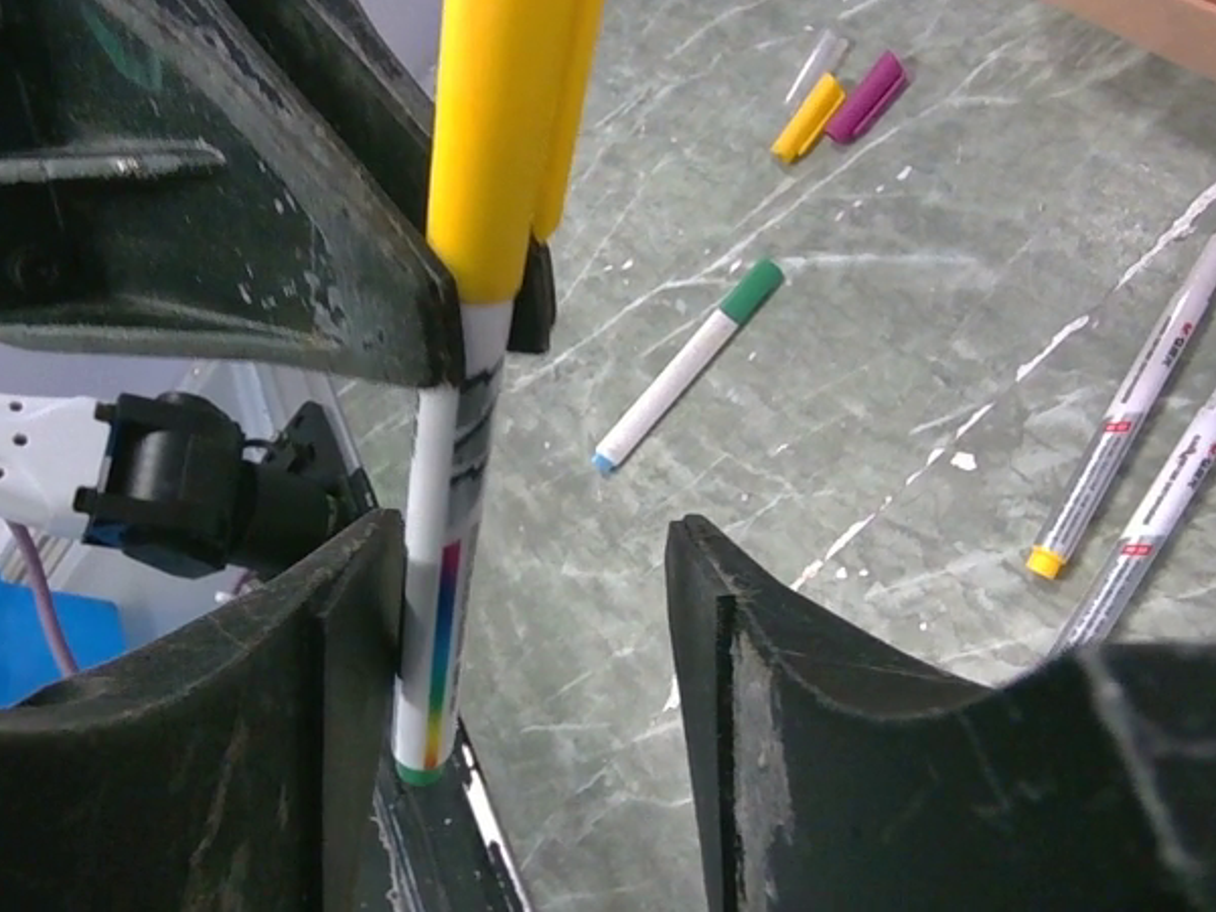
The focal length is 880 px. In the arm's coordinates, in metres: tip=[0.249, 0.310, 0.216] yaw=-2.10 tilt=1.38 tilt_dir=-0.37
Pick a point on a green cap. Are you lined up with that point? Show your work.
Green cap: at (761, 282)
Going straight down, the gripper lands at: (955, 688)
Error right in the picture ~ -0.047 m
Error up in the picture ~ 0.176 m
Picture right, in the arm's axes = (cos(yaw), sin(yaw)) = (cos(-2.10), sin(-2.10)) = (-0.505, -0.863)
Picture up, in the arm's axes = (-sin(yaw), cos(yaw)) = (0.863, -0.505)
Move = error right * picture right + error up * picture up = -0.047 * (-0.505, -0.863) + 0.176 * (0.863, -0.505) = (0.176, -0.048) m
New position = tip + move = (0.249, 0.310) + (0.176, -0.048) = (0.425, 0.262) m
Distance to move = sqrt(0.176**2 + (-0.048)**2) = 0.182 m
Lined up (within 0.02 m)? 0.182 >= 0.02, so no
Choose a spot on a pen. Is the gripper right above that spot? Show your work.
Pen: at (1184, 313)
Going straight down, the gripper lands at: (955, 688)
Error right in the picture ~ 0.094 m
Error up in the picture ~ 0.103 m
Picture right, in the arm's axes = (cos(yaw), sin(yaw)) = (cos(-2.10), sin(-2.10)) = (-0.505, -0.863)
Picture up, in the arm's axes = (-sin(yaw), cos(yaw)) = (0.863, -0.505)
Move = error right * picture right + error up * picture up = 0.094 * (-0.505, -0.863) + 0.103 * (0.863, -0.505) = (0.041, -0.133) m
New position = tip + move = (0.249, 0.310) + (0.041, -0.133) = (0.290, 0.177) m
Distance to move = sqrt(0.041**2 + (-0.133)**2) = 0.139 m
Lined up (within 0.02 m)? 0.139 >= 0.02, so no
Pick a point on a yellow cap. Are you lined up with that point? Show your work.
Yellow cap: at (803, 132)
Going straight down, the gripper lands at: (955, 688)
Error right in the picture ~ -0.017 m
Error up in the picture ~ 0.244 m
Picture right, in the arm's axes = (cos(yaw), sin(yaw)) = (cos(-2.10), sin(-2.10)) = (-0.505, -0.863)
Picture up, in the arm's axes = (-sin(yaw), cos(yaw)) = (0.863, -0.505)
Move = error right * picture right + error up * picture up = -0.017 * (-0.505, -0.863) + 0.244 * (0.863, -0.505) = (0.219, -0.109) m
New position = tip + move = (0.249, 0.310) + (0.219, -0.109) = (0.468, 0.201) m
Distance to move = sqrt(0.219**2 + (-0.109)**2) = 0.245 m
Lined up (within 0.02 m)? 0.245 >= 0.02, so no
